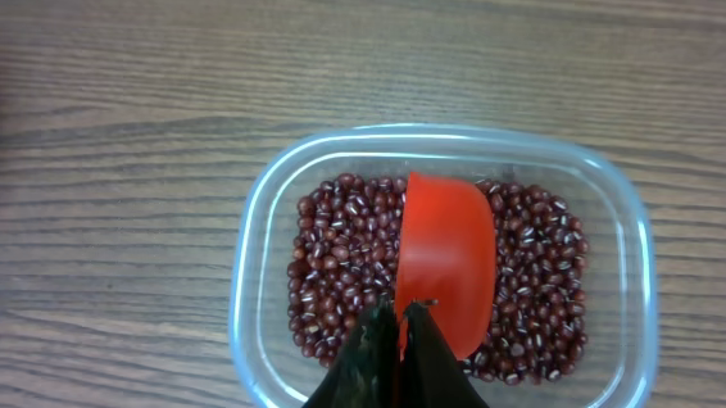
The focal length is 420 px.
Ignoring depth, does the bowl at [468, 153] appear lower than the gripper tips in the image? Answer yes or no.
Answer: No.
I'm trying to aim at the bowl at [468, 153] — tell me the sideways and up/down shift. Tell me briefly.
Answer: 2.4 cm to the right and 0.9 cm up.
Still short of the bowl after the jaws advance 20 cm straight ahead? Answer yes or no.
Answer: no
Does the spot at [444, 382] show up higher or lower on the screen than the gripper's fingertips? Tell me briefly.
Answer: The spot at [444, 382] is lower in the shot.
